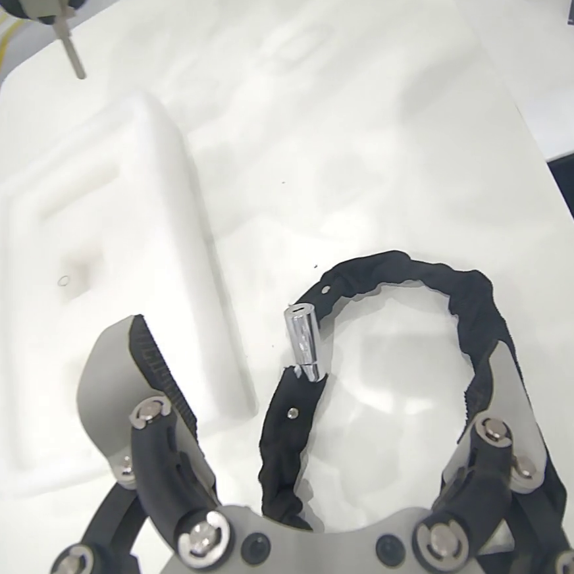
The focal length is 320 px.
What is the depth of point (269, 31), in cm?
30.6
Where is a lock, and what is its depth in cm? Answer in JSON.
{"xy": [471, 302], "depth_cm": 17.9}
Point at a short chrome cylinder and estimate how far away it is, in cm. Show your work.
Location: (304, 341)
Endpoints: (297, 303), (313, 382)
Size in the image = √((313 − 297)² + (382 − 303)²) = 81 px
Real size ≈ 5.0 cm
Depth = focal length × real size ÷ size in the image = 320 × 5.0 ÷ 81 = 19.8 cm
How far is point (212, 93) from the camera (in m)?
0.306
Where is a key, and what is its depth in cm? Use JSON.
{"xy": [70, 45], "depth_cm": 19.7}
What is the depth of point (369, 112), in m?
0.254
